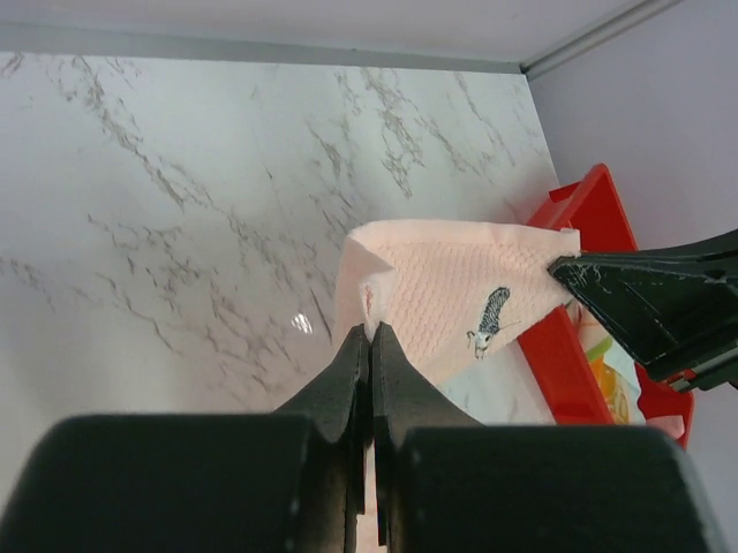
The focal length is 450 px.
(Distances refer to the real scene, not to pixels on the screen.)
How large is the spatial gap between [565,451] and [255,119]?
1.182ft

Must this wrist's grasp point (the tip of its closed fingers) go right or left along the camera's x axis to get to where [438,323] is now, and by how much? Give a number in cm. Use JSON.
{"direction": "right", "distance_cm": 3.1}

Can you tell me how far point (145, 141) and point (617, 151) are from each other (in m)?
0.680

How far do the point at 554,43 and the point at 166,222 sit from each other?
63.1 cm

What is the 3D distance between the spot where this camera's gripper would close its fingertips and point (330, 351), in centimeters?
21.6

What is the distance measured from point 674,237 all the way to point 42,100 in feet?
2.564

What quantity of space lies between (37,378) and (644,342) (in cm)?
33.6

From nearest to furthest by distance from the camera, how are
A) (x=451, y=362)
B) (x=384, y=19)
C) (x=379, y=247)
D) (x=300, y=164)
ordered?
(x=379, y=247) < (x=451, y=362) < (x=300, y=164) < (x=384, y=19)

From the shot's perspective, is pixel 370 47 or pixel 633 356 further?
pixel 370 47

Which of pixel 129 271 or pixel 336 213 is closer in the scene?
pixel 129 271

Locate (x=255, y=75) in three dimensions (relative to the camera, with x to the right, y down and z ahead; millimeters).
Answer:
(-95, -161, 356)

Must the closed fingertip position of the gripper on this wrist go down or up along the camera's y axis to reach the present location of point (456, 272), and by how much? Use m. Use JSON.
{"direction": "up", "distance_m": 0.021}

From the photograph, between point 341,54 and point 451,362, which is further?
point 341,54

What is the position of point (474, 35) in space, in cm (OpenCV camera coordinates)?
(11.5, -28.4, 52.3)

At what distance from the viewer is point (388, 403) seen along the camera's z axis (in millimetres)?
85

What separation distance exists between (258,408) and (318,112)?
0.824ft

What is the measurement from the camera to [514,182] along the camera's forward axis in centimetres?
61.0

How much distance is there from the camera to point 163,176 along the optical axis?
29.3 centimetres

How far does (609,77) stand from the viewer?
0.679 meters

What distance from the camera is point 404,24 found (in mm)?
433

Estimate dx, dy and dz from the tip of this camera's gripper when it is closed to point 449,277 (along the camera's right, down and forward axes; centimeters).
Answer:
(3.5, -1.9, 5.8)

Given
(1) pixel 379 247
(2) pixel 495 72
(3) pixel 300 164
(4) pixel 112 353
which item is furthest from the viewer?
(2) pixel 495 72

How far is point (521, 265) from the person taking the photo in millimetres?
239

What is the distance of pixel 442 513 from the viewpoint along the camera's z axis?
3.0cm

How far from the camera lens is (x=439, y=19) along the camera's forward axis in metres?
0.447

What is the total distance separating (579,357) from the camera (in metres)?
0.487

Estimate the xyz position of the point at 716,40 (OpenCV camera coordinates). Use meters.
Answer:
(0.447, -0.312, 0.587)
